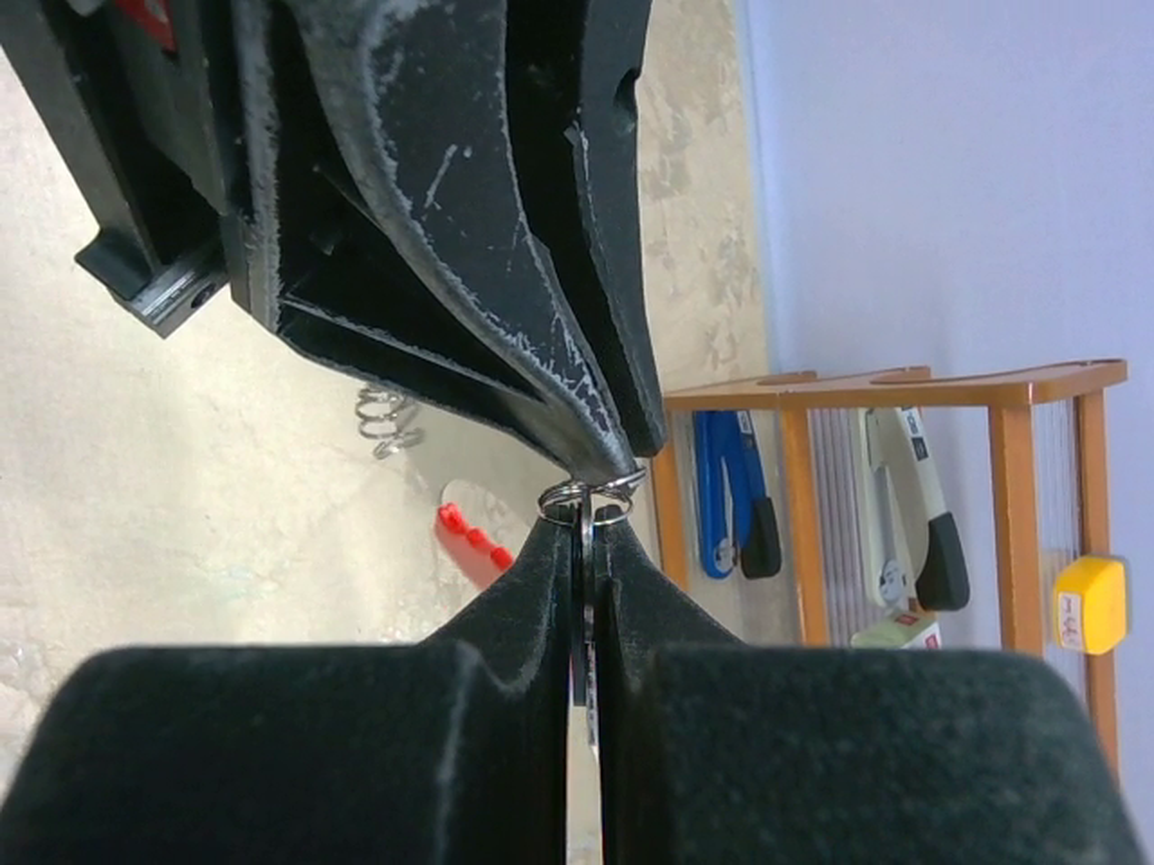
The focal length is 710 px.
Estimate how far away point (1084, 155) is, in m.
0.467
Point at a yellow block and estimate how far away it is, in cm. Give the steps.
Pixel: (1091, 620)
Opposite edges: (1090, 557), (1090, 653)
Apparent size = 653 - 557 = 96 px
True size ≈ 5.0 cm
Distance from the camera = focal length × true size / apparent size = 710 × 5.0 / 96 = 37.0 cm
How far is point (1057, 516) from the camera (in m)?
0.371
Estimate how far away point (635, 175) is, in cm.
11.8
